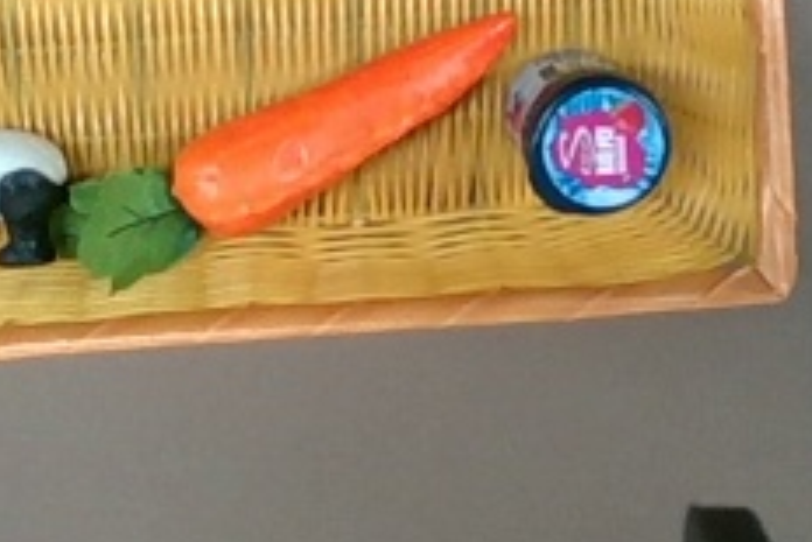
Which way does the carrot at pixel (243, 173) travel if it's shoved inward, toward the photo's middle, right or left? Right.
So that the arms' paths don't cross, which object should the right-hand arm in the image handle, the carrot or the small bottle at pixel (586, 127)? The small bottle.
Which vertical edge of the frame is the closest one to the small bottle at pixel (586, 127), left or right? Right.
